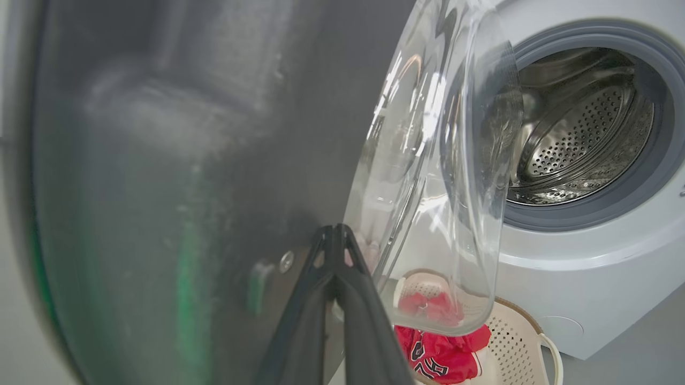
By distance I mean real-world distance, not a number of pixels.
the spot at pixel (x=519, y=228) ↔ the spot at pixel (x=580, y=162) distance: 12.8 in.
deeper of the spot at pixel (x=576, y=21) and the spot at pixel (x=519, y=228): The spot at pixel (x=519, y=228).
est. distance the spot at pixel (x=551, y=264) to the spot at pixel (x=529, y=181): 11.5 in.
